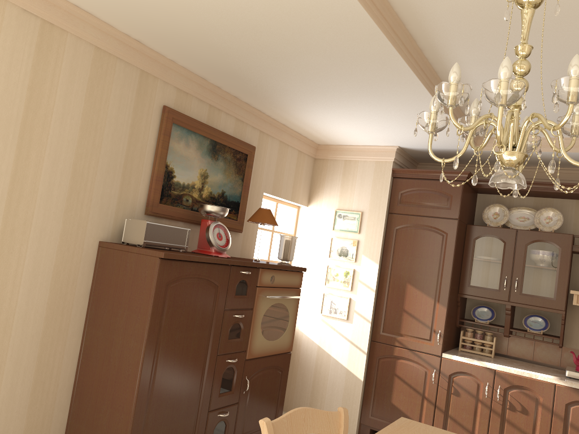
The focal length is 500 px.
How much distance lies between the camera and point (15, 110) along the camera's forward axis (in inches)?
92.1

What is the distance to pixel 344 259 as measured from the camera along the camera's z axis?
14.8 ft

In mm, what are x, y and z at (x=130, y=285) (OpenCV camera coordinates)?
(-829, 359, 2620)

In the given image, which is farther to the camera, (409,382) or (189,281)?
(409,382)

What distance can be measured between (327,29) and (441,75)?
3.05 ft

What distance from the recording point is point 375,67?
271 cm

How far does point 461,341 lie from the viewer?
14.0ft

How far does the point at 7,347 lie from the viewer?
94.7 inches

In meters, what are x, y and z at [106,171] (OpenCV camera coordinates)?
(-1.02, -0.25, 2.80)

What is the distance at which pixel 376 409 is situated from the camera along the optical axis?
13.8 ft

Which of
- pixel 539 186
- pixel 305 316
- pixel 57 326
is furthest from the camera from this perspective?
pixel 305 316

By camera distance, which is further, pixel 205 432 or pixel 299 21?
pixel 205 432

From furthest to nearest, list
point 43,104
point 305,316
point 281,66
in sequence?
1. point 305,316
2. point 281,66
3. point 43,104

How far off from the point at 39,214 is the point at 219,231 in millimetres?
1082

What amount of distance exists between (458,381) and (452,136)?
1900 millimetres

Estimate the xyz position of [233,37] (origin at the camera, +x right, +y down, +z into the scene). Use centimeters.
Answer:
(-29, -93, 260)

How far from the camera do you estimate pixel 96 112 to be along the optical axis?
8.90 ft

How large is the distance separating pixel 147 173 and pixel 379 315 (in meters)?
2.35

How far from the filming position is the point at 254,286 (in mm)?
3286

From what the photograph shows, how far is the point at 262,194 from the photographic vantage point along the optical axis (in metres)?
4.12

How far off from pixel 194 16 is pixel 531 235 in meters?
3.13

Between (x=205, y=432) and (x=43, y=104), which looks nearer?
(x=43, y=104)

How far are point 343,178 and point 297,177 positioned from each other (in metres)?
0.43
